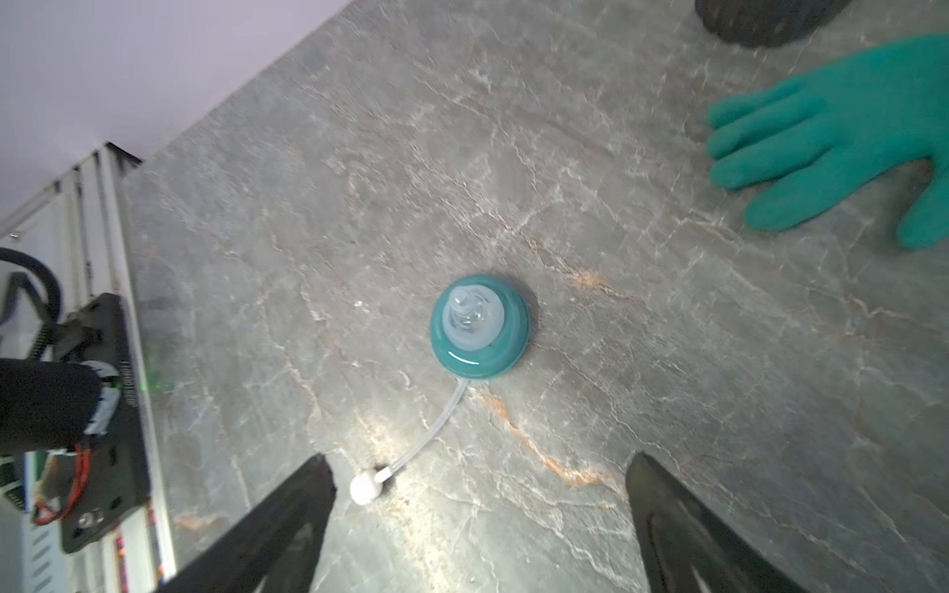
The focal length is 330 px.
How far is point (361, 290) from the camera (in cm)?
26.5
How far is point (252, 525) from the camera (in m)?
0.067
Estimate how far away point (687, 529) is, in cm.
6.9
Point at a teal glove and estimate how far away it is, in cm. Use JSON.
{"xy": [855, 118], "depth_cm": 20.0}
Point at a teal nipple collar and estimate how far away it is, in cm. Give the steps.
Location: (479, 316)
Edge pixels: (430, 327), (529, 327)
Size in the image = 529 - 430 = 99 px
Real size ≈ 6.4 cm
Depth = focal length * real size / size in the image = 330 * 6.4 / 99 = 21.3 cm
